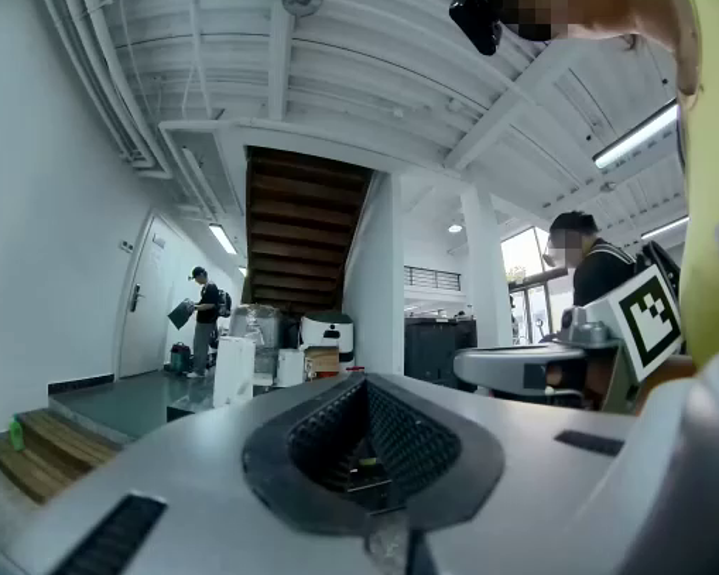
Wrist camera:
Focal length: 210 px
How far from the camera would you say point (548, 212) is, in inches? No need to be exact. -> 96 in
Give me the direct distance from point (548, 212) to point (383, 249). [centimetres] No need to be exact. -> 277 cm
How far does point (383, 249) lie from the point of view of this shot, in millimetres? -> 1931 mm
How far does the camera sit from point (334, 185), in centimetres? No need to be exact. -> 220 cm
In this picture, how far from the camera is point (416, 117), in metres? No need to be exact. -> 1.51 m
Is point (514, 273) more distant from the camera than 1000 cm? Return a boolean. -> False
